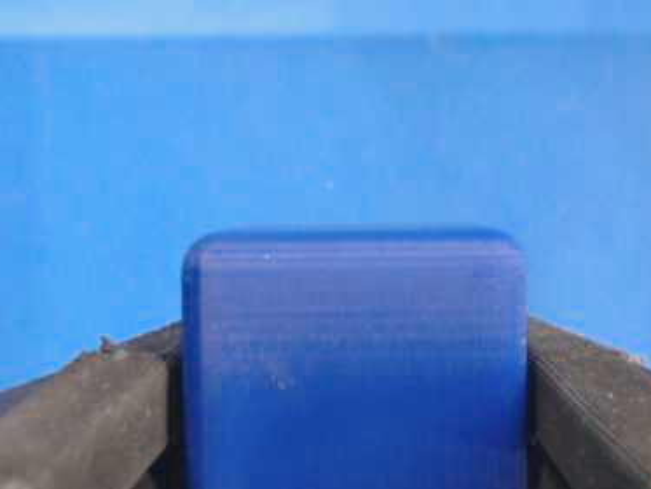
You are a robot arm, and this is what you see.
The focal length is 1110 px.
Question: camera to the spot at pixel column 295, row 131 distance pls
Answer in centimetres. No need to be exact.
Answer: 30

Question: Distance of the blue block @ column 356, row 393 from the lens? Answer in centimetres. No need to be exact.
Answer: 13

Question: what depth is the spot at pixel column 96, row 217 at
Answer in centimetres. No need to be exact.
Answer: 30

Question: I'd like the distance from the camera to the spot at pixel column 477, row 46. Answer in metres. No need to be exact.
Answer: 0.29

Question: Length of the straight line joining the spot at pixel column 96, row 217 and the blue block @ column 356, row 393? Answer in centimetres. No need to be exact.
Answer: 18

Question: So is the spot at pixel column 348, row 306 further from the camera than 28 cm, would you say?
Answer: no

